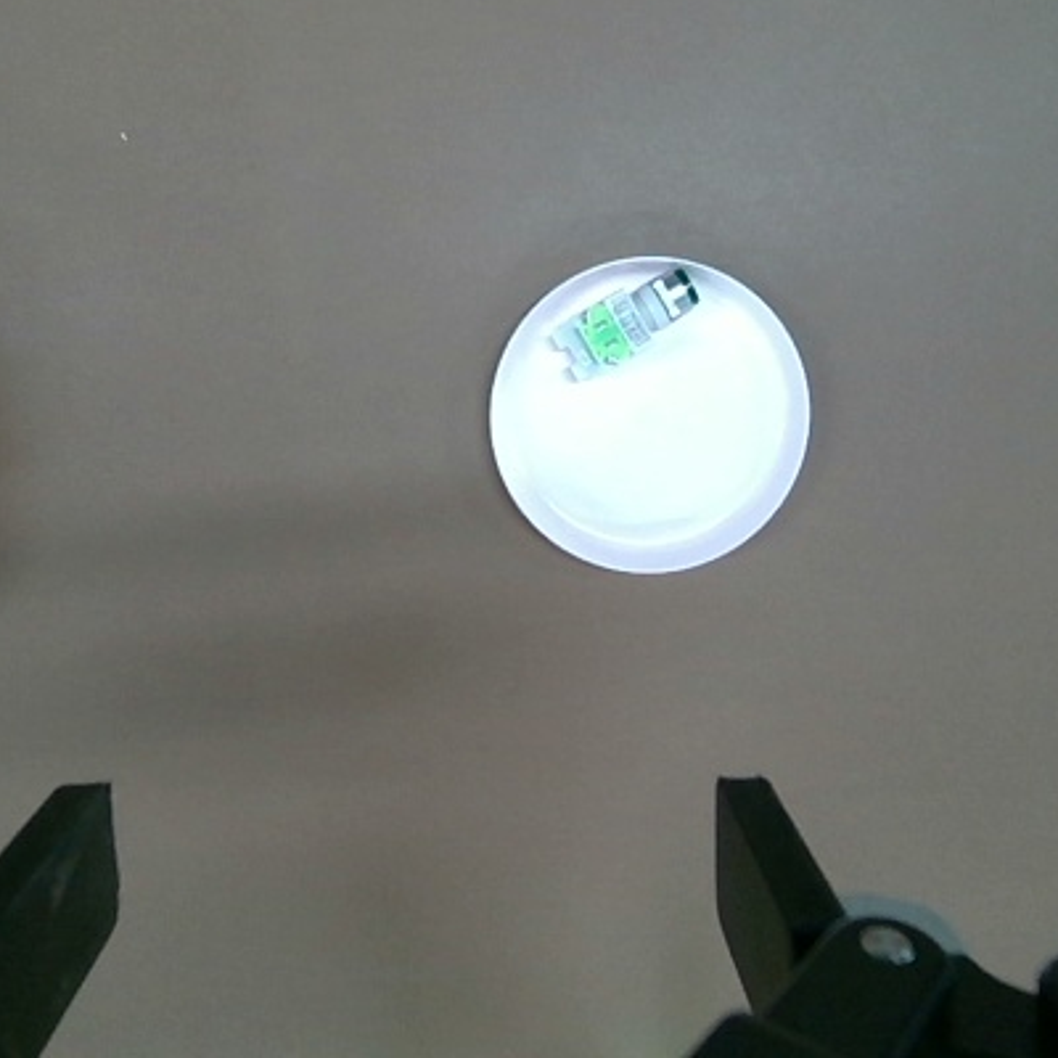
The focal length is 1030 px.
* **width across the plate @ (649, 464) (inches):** 7
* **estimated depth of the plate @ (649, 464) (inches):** 24
